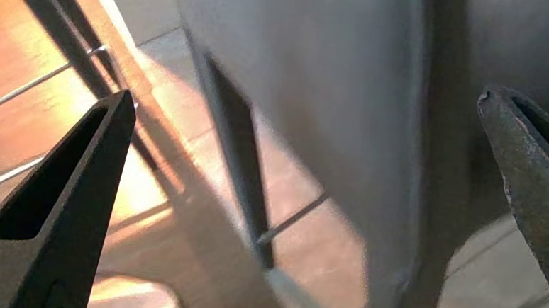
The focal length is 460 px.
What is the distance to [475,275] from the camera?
2.625 ft

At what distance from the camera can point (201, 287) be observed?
0.885m

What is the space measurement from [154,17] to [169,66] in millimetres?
194

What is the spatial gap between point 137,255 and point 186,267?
0.372 feet

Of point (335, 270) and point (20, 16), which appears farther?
point (20, 16)

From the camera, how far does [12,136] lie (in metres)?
1.235

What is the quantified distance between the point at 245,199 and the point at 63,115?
2.537 ft

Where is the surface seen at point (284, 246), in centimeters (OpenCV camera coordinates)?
(2.0, 17.8, 90.8)

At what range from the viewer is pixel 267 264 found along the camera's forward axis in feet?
2.856

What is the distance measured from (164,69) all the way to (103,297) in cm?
83.6

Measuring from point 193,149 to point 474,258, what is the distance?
65.8 centimetres

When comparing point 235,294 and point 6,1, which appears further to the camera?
point 6,1

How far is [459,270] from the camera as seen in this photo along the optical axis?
0.814m

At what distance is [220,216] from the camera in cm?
98.3

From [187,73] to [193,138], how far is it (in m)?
0.264

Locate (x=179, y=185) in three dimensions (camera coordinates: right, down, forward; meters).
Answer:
(-0.215, 0.072, 1.057)

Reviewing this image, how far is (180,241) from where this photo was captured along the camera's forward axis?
96.0 cm

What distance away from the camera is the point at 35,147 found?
1.191 metres

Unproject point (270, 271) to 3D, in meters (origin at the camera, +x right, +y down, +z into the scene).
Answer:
(-0.006, 0.221, 0.883)

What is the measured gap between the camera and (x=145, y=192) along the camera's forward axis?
106.0 centimetres
